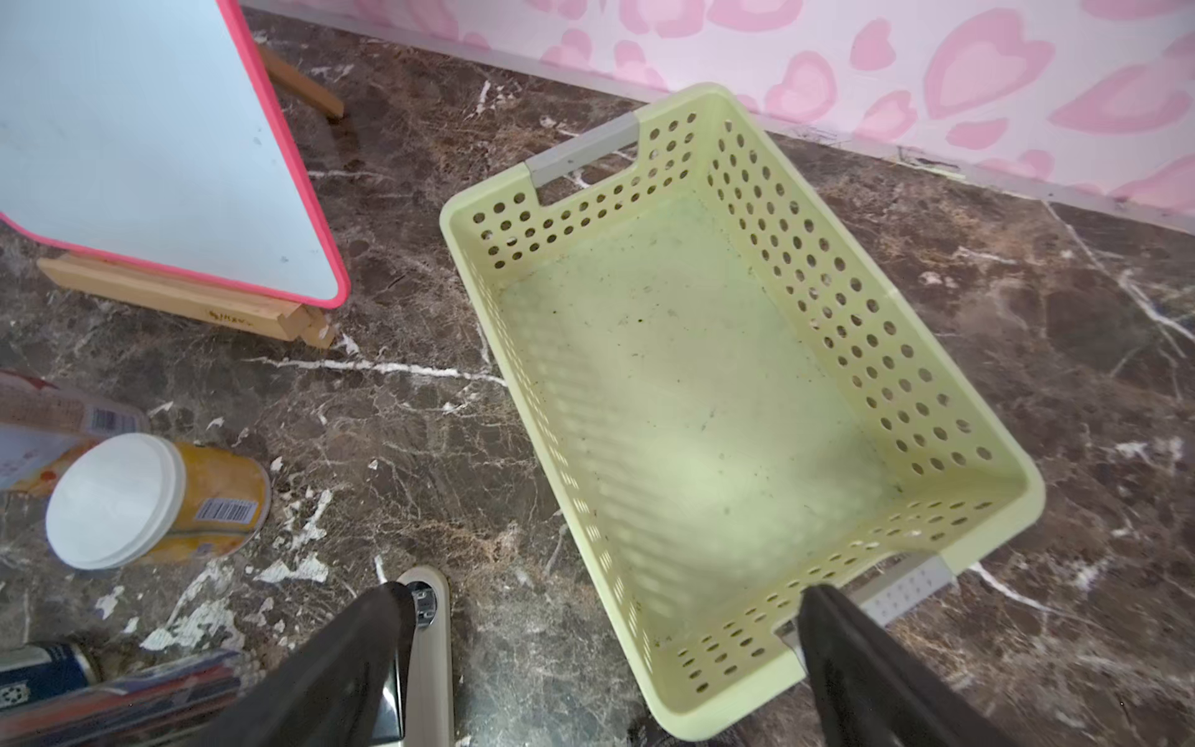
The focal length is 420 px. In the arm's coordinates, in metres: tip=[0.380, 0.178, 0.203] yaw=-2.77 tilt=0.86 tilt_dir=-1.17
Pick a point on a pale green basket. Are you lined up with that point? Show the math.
Pale green basket: pixel (765, 437)
Where the gripper would land, going straight down: (604, 587)
Offset right in the image: about 0.112 m
Offset up in the image: about 0.085 m
Image right, in the arm's axes = (cos(yaw), sin(yaw)) = (cos(-2.77), sin(-2.77)) = (-0.932, -0.363)
Image up, in the arm's axes = (-sin(yaw), cos(yaw)) = (0.363, -0.932)
Move = offset right * image right + offset up * image up = 0.112 * (-0.932, -0.363) + 0.085 * (0.363, -0.932) = (-0.074, -0.120) m
Target = tip + move = (0.380, 0.178) + (-0.074, -0.120) = (0.306, 0.058) m
Length of the move = sqrt((-0.074)^2 + (-0.120)^2) = 0.141 m
Lined up (within 0.02 m)? 0.141 >= 0.02, so no
